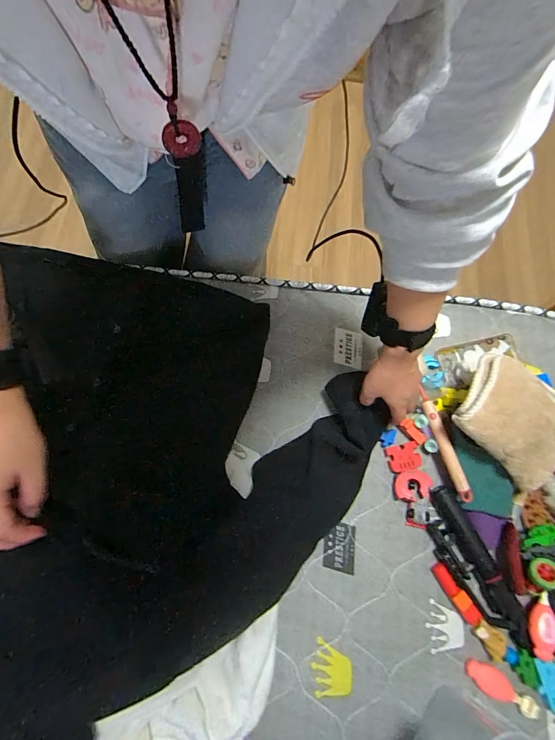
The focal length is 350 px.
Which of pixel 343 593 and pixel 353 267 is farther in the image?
pixel 353 267

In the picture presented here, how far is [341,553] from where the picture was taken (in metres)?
0.520

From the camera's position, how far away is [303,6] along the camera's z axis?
14.8 cm

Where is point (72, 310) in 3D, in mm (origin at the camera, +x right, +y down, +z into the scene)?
(-333, -98, 570)

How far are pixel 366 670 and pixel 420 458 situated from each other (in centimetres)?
29.8

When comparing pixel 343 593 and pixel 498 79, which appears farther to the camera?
pixel 343 593

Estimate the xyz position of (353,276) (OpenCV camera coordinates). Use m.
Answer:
(0.259, -0.317, 1.186)

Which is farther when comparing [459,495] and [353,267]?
[353,267]

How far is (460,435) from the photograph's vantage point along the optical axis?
52.8 centimetres

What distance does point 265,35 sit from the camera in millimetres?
164

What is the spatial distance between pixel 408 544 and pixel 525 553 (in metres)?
0.151

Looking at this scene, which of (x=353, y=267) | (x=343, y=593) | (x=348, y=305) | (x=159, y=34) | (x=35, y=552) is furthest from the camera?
(x=353, y=267)

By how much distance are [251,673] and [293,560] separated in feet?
0.448

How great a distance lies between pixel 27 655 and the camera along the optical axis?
390 millimetres

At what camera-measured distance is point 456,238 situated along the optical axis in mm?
287

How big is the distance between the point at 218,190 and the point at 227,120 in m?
0.279

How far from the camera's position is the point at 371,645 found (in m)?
0.485

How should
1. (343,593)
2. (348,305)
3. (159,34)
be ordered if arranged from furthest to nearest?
(348,305) > (343,593) > (159,34)

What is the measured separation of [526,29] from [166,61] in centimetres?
17.6

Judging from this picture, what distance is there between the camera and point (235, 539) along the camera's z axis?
50.4 centimetres

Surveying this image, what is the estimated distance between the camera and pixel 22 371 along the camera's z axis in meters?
0.510

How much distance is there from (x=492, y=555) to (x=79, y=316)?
0.730m

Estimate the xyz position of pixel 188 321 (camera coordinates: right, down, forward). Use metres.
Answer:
(-0.162, -0.087, 0.633)
